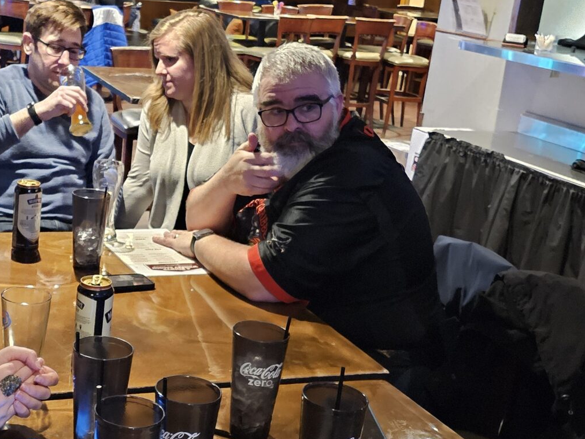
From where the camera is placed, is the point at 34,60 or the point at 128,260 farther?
the point at 34,60

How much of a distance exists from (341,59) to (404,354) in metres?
7.83

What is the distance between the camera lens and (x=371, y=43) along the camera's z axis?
1159 cm

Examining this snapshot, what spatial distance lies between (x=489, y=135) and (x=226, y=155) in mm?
2882

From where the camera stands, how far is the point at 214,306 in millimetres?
2074

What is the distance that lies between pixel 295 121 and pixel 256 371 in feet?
3.42

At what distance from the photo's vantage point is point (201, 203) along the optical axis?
101 inches

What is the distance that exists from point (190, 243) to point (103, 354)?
3.59 feet

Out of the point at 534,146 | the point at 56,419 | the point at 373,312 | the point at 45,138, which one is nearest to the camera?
the point at 56,419

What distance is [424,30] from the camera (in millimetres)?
10395

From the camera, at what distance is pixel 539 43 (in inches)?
217

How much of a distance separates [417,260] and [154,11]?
42.1 feet

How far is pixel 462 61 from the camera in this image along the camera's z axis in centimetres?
627

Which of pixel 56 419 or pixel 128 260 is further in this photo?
pixel 128 260

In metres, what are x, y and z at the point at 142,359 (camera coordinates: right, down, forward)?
(-0.30, 0.28, 1.72)

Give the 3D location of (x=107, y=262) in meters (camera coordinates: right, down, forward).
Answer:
(-0.49, 0.11, 2.28)

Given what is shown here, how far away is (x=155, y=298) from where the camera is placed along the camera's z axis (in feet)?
6.79

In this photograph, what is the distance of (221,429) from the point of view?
1510 millimetres

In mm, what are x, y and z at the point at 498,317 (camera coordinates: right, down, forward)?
(477, 236, 2239)

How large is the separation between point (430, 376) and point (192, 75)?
1.36 meters

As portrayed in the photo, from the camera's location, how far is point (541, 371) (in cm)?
216

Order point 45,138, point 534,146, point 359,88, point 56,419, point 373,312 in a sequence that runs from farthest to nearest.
point 359,88
point 534,146
point 45,138
point 373,312
point 56,419

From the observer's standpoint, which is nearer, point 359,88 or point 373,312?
point 373,312
